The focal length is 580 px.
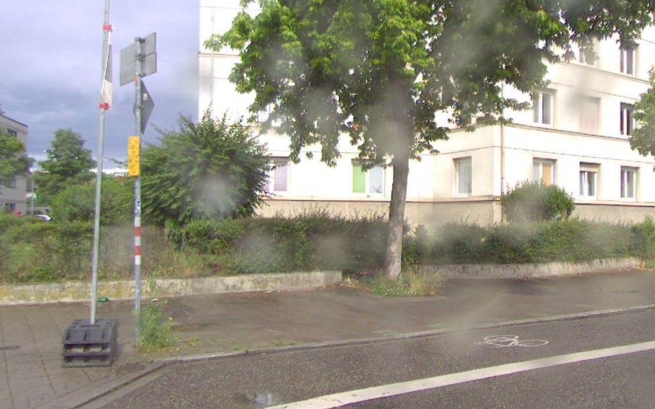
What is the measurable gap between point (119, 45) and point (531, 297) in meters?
7.86

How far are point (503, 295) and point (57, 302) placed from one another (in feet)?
24.5

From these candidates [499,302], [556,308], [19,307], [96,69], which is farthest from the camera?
[499,302]

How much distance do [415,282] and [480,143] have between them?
573 inches

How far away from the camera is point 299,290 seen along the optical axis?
35.1 ft

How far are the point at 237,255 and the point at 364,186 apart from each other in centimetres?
1661

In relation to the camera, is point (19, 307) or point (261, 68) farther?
point (261, 68)

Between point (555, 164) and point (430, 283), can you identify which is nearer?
point (430, 283)

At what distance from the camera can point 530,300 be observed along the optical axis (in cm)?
1012

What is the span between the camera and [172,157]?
13.5 meters

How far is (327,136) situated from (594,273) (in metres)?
8.14

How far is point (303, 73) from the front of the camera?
39.3 feet

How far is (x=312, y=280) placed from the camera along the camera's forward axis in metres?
11.4

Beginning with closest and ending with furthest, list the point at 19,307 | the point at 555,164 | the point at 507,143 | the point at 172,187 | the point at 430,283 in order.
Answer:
the point at 19,307 < the point at 430,283 < the point at 172,187 < the point at 507,143 < the point at 555,164

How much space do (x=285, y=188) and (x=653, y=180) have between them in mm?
19378

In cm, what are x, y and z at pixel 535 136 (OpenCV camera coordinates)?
(908, -286, 2519)

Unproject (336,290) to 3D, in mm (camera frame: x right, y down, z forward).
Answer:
(186, 1585, 11195)

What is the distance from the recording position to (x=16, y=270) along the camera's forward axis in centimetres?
903

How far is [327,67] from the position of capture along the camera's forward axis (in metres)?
9.24

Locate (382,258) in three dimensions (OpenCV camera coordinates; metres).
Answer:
(1.10, 1.02, 11.47)

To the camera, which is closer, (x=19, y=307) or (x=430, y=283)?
(x=19, y=307)

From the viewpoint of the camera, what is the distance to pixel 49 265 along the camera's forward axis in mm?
9310

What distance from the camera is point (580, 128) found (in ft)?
87.6
